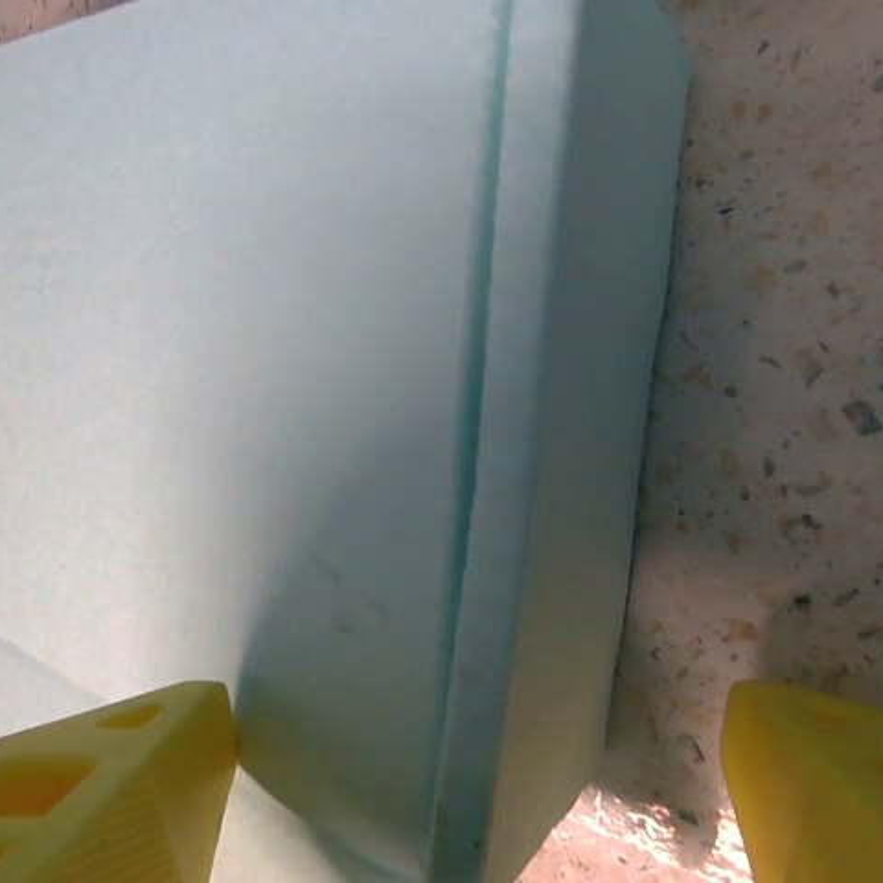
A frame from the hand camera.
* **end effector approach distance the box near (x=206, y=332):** 2.1 cm
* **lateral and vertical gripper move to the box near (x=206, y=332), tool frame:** 3.5 cm to the left; 4.5 cm up
